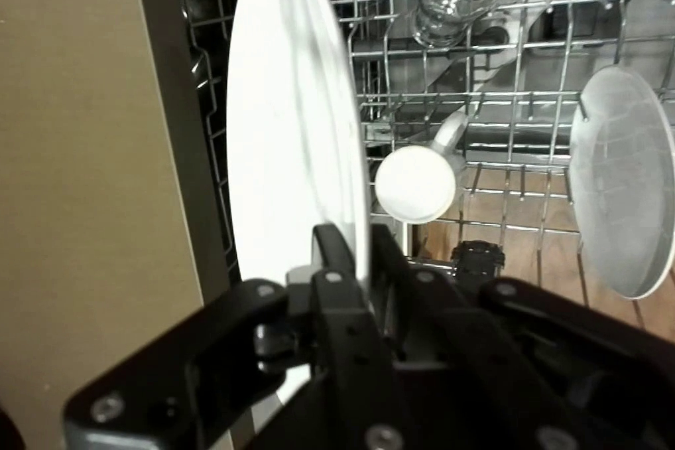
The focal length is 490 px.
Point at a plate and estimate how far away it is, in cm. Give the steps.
Position in the image: (624, 158)
Opposite edges: (615, 65), (635, 298)
Size in the image = √((635 - 615)² + (298 - 65)²) = 234 px
True size ≈ 20.6 cm
Depth = focal length · true size / size in the image = 490 · 20.6 / 234 = 43.1 cm
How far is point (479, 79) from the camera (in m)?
0.551
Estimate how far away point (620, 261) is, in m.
0.467
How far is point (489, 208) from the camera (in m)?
0.612
